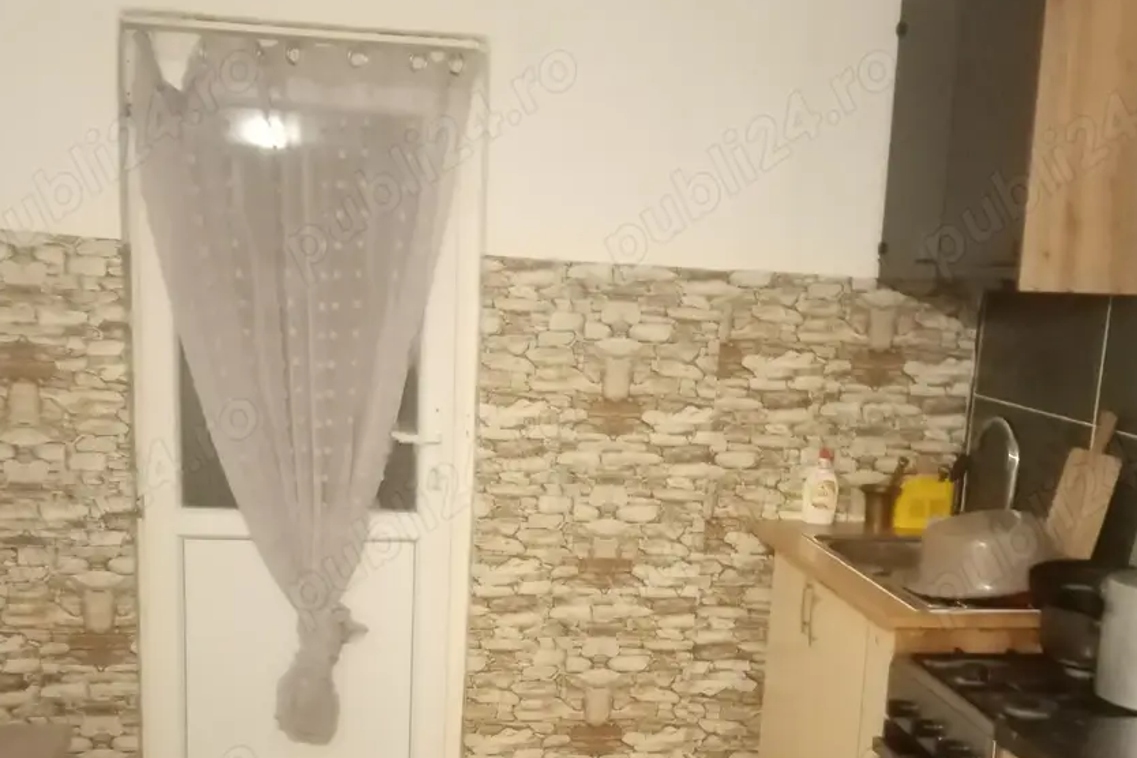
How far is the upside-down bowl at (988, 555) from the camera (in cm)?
311.5
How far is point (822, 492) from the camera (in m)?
3.88
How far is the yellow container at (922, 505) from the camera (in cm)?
381.1
